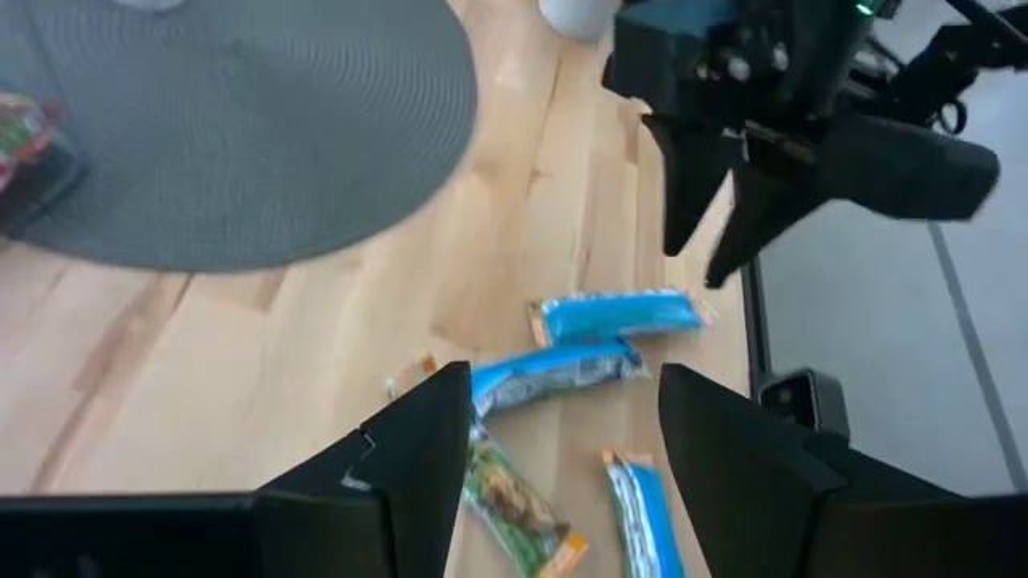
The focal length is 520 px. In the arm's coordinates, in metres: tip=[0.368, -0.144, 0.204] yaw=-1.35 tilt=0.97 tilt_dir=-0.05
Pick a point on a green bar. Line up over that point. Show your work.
Green bar: at (514, 506)
Going straight down, the gripper lands at: (398, 524)
Offset right in the image ≈ 0.053 m
Offset up in the image ≈ 0.008 m
Image right, in the arm's axes = (cos(yaw), sin(yaw)) = (cos(-1.35), sin(-1.35)) = (0.219, -0.976)
Image up, in the arm's axes = (-sin(yaw), cos(yaw)) = (0.976, 0.219)
Move = offset right * image right + offset up * image up = 0.053 * (0.219, -0.976) + 0.008 * (0.976, 0.219) = (0.019, -0.050) m
Target = tip + move = (0.368, -0.144) + (0.019, -0.050) = (0.387, -0.194) m
Distance to move = sqrt(0.019^2 + (-0.050)^2) = 0.053 m
Already lined up (within 0.02 m)? 0.053 >= 0.02, so no
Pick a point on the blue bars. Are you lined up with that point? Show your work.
Blue bars: at (619, 313)
Going straight down, the gripper lands at: (398, 524)
Offset right in the image ≈ 0.120 m
Offset up in the image ≈ 0.129 m
Image right, in the arm's axes = (cos(yaw), sin(yaw)) = (cos(-1.35), sin(-1.35)) = (0.219, -0.976)
Image up, in the arm's axes = (-sin(yaw), cos(yaw)) = (0.976, 0.219)
Move = offset right * image right + offset up * image up = 0.120 * (0.219, -0.976) + 0.129 * (0.976, 0.219) = (0.152, -0.089) m
Target = tip + move = (0.368, -0.144) + (0.152, -0.089) = (0.520, -0.233) m
Distance to move = sqrt(0.152^2 + (-0.089)^2) = 0.176 m
Lined up (within 0.02 m)? 0.176 >= 0.02, so no
